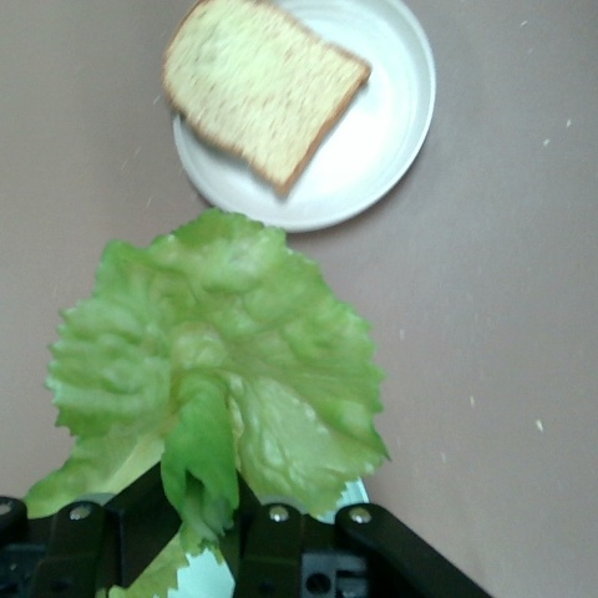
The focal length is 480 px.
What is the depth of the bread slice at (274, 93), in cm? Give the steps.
Actual size ≈ 14.0 cm
Endpoints: (179, 27), (328, 131)
Size in pixels = √((328 − 179)² + (131 − 27)²) = 182 px
Distance = focal length × actual size ÷ size in pixels = 480 × 14.0 ÷ 182 = 36.9 cm
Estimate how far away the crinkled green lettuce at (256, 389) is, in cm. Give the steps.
Actual size ≈ 10.9 cm
Endpoints: (52, 356), (379, 410)
Size in pixels = √((379 − 52)² + (410 − 356)²) = 331 px
Distance = focal length × actual size ÷ size in pixels = 480 × 10.9 ÷ 331 = 15.8 cm
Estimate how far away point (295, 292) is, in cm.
17.6
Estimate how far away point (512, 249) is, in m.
0.349
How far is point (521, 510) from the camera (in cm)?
34.0
